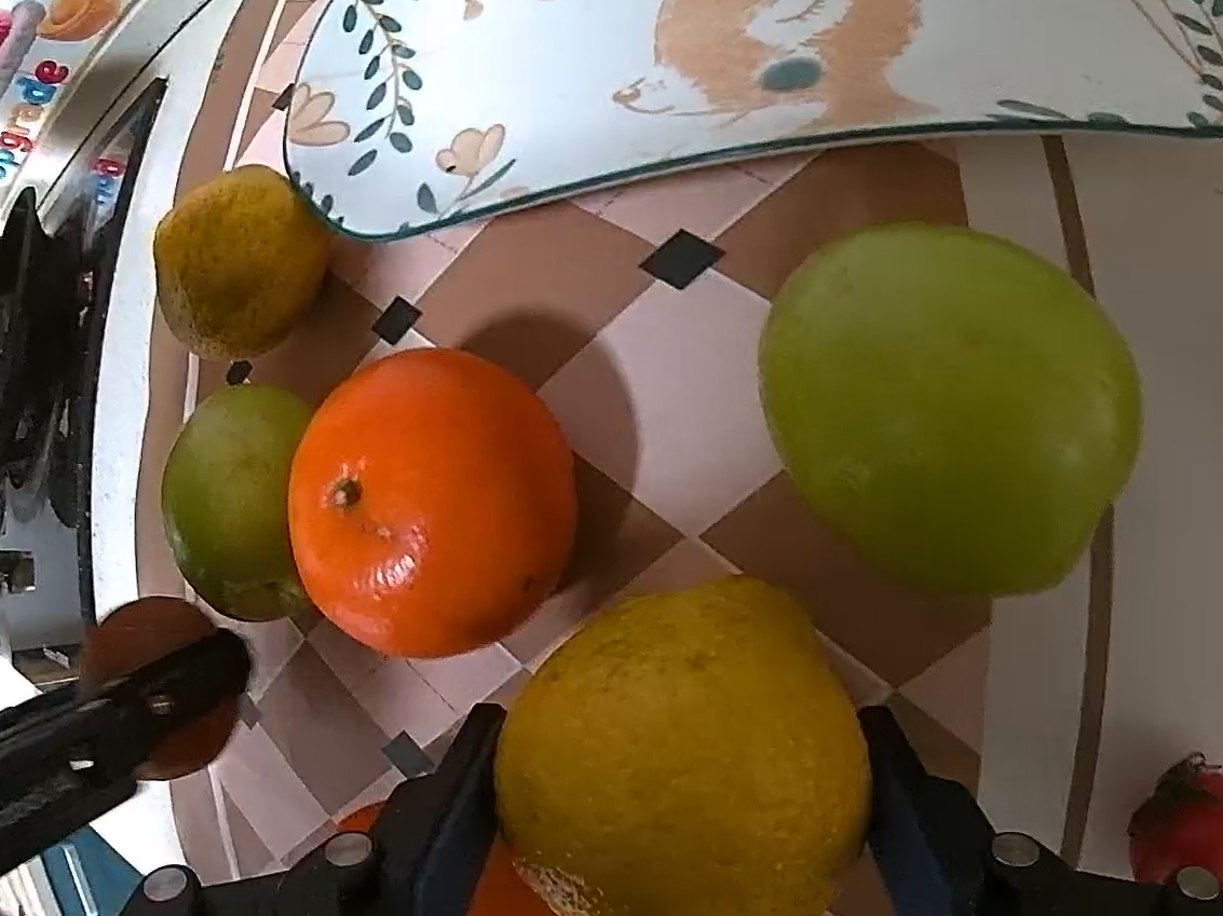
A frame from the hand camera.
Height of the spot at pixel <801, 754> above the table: 45 millimeters
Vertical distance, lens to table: 131 millimeters
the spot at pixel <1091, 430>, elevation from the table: 49 millimeters
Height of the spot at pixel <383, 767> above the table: 0 millimeters
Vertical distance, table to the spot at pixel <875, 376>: 49 millimeters
